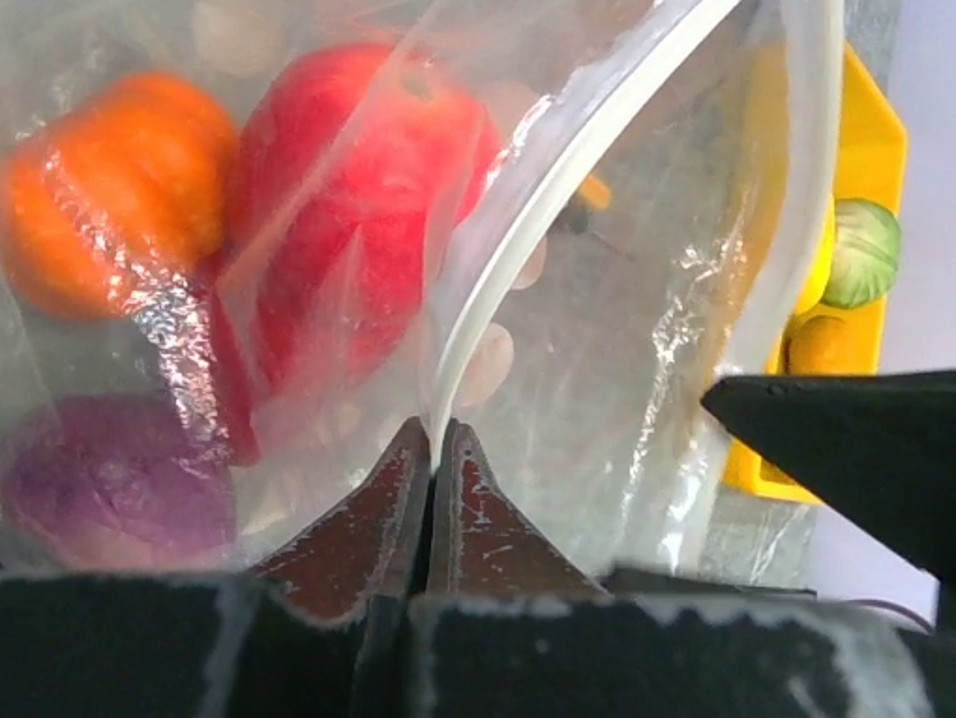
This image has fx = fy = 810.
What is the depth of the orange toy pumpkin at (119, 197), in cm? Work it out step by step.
Real size ~ 8.2 cm
Edge pixels: (5, 274), (231, 123)
Apparent size = sqrt((231 - 5)**2 + (274 - 123)**2) = 272 px
Depth = focal length * real size / apparent size = 810 * 8.2 / 272 = 24.4 cm
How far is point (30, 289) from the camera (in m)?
0.243
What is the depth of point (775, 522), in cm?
77.2
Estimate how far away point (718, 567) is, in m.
0.692
